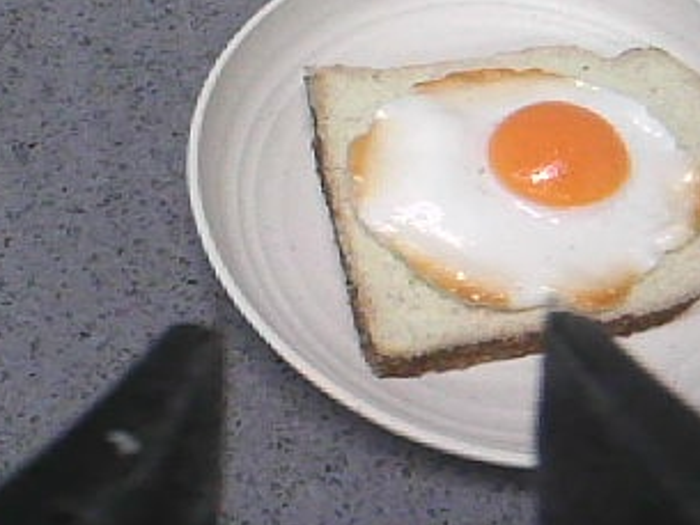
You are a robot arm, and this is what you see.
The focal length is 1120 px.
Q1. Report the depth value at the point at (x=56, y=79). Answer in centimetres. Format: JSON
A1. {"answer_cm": 37.6}

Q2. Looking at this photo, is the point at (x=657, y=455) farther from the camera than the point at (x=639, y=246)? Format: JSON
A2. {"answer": false}

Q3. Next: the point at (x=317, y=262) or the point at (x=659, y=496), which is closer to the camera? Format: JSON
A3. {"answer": "point at (x=659, y=496)"}

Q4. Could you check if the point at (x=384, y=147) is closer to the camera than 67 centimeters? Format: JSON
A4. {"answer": true}

